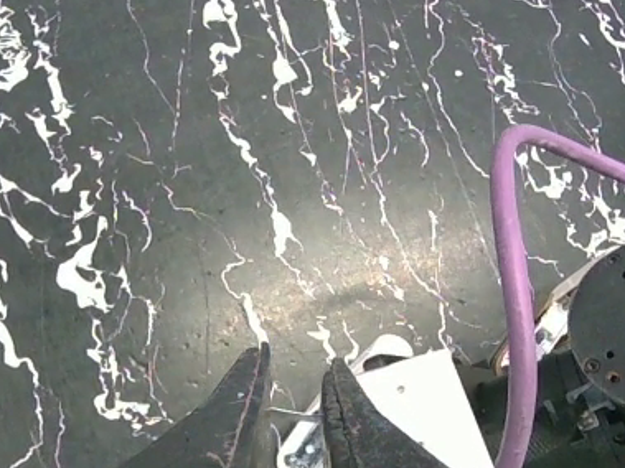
Question: how far is the spot at (449, 22) from the spot at (164, 109) in real life
(a) 209 mm (b) 406 mm (c) 788 mm
Answer: a

Question: So how far is the spot at (540, 201) from the spot at (322, 356)?
(a) 84 mm (b) 124 mm (c) 184 mm (d) 272 mm
Answer: c

Question: Give me the range from the camera to the spot at (164, 109).
(a) 269 mm (b) 422 mm (c) 171 mm
Answer: b

Question: 500 mm — is the spot at (429, 302) closer than that to the camera?
(a) No (b) Yes
Answer: b

Question: Tell me the distance from the viewpoint to the spot at (540, 201).
(a) 312 mm (b) 630 mm (c) 444 mm
Answer: c

Question: Say the depth of the spot at (322, 356).
(a) 397 mm (b) 713 mm
Answer: a

Question: I need to know which of the spot at (65, 239) and the spot at (449, 22) is farther from the camera.
(a) the spot at (65, 239) (b) the spot at (449, 22)
Answer: b

